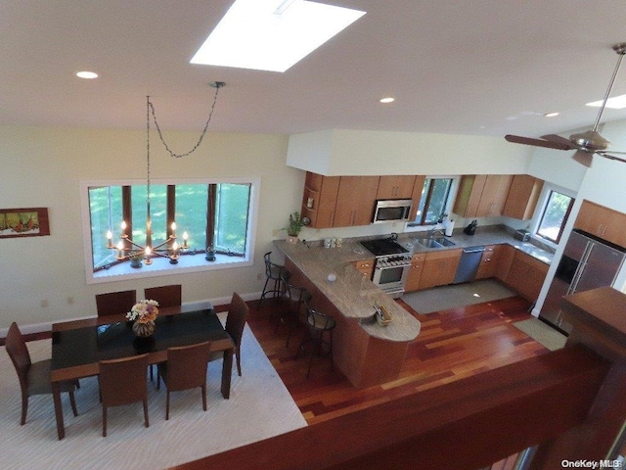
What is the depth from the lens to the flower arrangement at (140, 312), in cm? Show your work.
Edges: (127, 313), (158, 313)
Real span across the line of sight ≈ 29.3 cm
Span in pixels = 158 - 127 = 31 px
Focal length ≈ 400 px
Distance from the camera = focal length * real span / span in pixels = 400 * 29.3 / 31 = 378.1 cm
